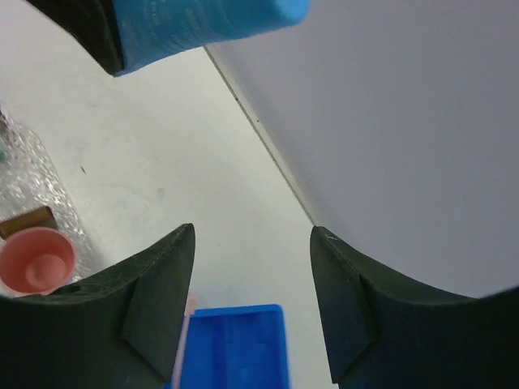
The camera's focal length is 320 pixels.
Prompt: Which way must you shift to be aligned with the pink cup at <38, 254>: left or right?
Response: left

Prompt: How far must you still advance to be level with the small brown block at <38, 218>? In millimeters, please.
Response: 152 millimeters

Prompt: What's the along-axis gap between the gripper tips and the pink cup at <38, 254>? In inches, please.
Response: 5.3 inches

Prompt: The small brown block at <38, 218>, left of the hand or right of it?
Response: left

